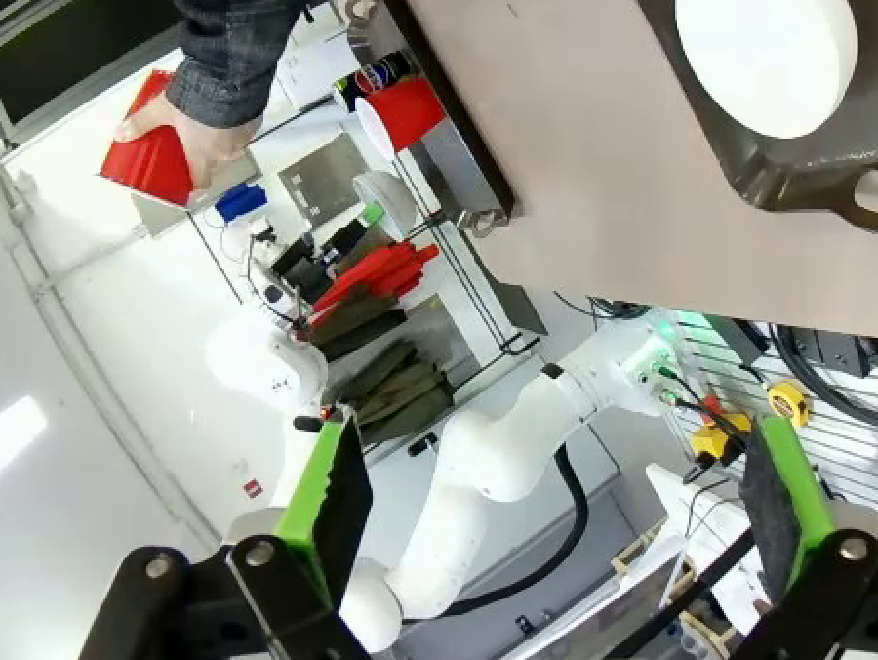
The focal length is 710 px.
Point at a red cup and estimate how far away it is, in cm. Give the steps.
Pixel: (400, 114)
Edge pixels: (386, 88), (415, 141)
Apparent size = √((415 - 386)² + (141 - 88)²) = 60 px
Real size ≈ 8.5 cm
Distance from the camera = focal length · real size / apparent size = 710 · 8.5 / 60 = 100.6 cm
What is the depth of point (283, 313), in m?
0.960
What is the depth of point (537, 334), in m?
4.267
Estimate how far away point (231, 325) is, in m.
0.965
